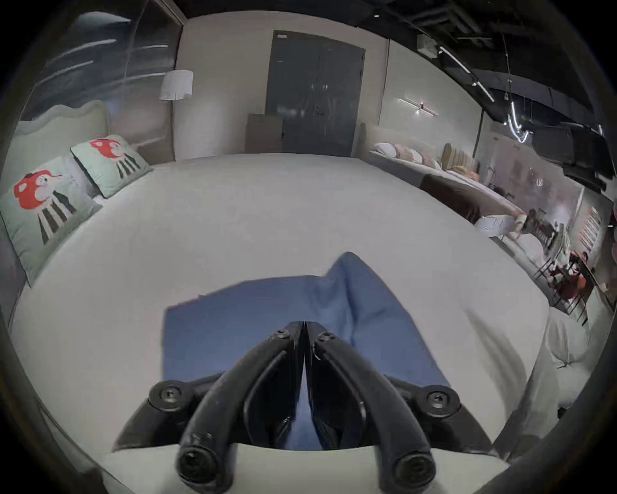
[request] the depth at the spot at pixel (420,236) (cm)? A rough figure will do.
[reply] The camera is 37 cm from the spot at pixel (420,236).
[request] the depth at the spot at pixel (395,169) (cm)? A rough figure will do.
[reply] The camera is 204 cm from the spot at pixel (395,169).
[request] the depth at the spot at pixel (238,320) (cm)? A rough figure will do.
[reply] The camera is 17 cm from the spot at pixel (238,320).
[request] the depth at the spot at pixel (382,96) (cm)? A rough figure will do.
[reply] The camera is 224 cm from the spot at pixel (382,96).
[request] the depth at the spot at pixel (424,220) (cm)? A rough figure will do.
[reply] The camera is 45 cm from the spot at pixel (424,220).
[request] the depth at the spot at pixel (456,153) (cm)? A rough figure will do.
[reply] The camera is 311 cm from the spot at pixel (456,153).
